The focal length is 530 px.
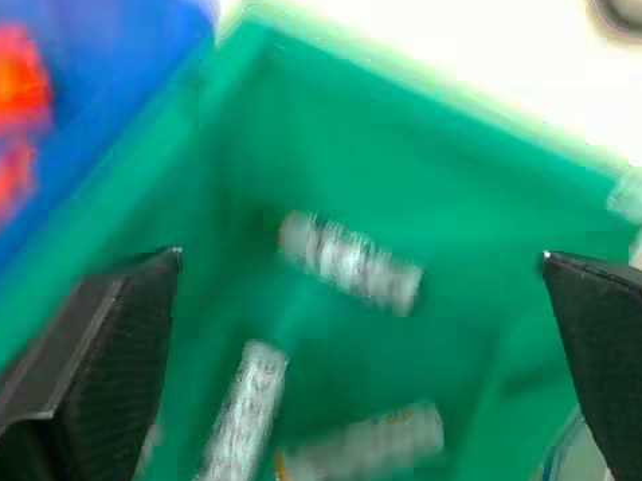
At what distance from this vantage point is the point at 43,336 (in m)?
0.062

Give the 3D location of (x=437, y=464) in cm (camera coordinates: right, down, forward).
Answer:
(3.8, 7.3, 17.6)

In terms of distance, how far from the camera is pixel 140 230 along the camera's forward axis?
0.120 metres

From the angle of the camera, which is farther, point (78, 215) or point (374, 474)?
point (374, 474)

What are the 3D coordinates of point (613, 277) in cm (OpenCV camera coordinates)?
(4.3, 0.5, 8.1)

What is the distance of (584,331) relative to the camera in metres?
0.089

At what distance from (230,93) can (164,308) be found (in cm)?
6.5

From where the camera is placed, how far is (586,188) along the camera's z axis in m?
0.130

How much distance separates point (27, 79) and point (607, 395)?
20.3 cm

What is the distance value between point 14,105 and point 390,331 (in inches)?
6.26

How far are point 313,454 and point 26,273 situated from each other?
10.8 cm

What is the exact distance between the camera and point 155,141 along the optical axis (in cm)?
11.8

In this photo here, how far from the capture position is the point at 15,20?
7.38 inches

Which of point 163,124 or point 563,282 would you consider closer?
point 563,282

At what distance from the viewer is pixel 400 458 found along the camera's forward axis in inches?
6.89

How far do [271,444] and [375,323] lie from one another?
55mm

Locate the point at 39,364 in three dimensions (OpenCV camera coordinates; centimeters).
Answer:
(-3.2, 1.4, 5.9)

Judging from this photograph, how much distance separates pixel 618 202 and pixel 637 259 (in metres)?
0.015

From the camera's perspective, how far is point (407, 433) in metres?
0.178

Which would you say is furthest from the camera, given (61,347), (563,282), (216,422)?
(216,422)

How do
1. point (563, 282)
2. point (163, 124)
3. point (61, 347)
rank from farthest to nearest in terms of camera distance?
point (163, 124) → point (563, 282) → point (61, 347)

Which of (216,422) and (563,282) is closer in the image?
(563,282)

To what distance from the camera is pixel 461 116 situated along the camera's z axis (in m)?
0.130
